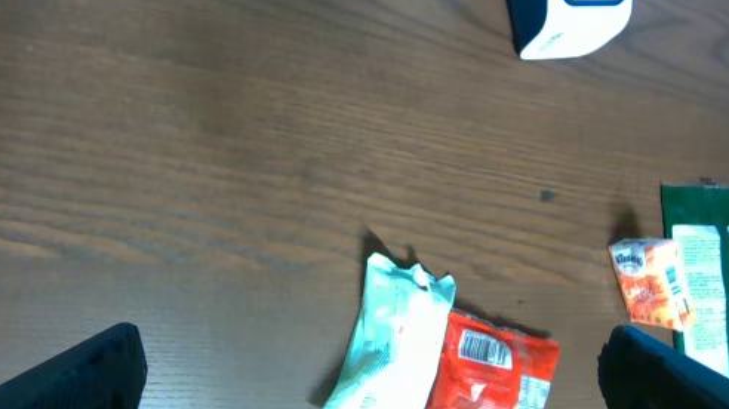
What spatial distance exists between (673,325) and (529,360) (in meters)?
0.14

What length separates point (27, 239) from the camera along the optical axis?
1.010ft

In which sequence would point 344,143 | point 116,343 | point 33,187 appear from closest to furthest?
point 116,343
point 33,187
point 344,143

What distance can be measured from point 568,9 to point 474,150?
0.442 feet

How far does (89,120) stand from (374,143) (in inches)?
8.03

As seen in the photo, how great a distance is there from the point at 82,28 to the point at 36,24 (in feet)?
0.09

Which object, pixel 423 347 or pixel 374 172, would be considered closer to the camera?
pixel 423 347

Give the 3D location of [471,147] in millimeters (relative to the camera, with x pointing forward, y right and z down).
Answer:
(413, 93, -49)

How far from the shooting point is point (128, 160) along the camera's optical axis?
0.33m

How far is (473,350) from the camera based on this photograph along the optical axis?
36.9 centimetres

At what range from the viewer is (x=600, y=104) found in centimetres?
45.9

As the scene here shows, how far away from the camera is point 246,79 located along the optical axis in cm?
35.8

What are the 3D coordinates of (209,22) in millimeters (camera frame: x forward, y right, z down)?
(353, -116, -136)

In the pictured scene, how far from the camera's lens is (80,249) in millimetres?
317

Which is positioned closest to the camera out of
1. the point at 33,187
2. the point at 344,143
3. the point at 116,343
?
the point at 116,343

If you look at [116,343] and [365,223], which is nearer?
[116,343]

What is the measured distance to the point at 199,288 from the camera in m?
0.34

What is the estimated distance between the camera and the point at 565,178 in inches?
17.30

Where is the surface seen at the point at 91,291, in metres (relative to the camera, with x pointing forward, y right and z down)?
(0.317, -0.179, 0.056)

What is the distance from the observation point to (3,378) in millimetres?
299

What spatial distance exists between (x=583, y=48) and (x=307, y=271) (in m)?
0.32

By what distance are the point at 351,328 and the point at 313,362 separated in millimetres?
37

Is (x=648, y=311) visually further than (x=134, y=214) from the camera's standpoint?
Yes
